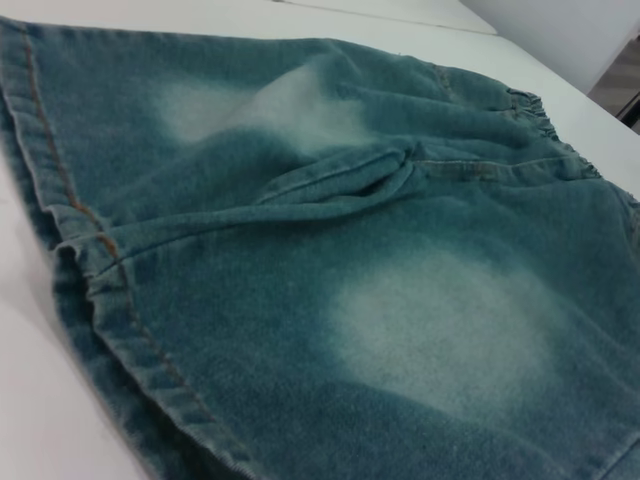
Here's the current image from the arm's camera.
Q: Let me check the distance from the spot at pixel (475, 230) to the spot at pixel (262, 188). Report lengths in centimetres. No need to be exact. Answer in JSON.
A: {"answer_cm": 15}
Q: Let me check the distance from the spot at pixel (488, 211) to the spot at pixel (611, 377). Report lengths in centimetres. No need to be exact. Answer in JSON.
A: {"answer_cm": 13}
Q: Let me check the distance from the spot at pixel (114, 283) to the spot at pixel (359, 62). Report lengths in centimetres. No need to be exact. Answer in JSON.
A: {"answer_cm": 33}
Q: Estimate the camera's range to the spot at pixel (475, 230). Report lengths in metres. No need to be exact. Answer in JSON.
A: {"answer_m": 0.39}
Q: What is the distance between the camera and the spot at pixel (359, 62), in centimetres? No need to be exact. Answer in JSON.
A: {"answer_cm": 49}
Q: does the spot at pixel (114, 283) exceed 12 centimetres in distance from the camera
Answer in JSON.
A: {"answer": true}
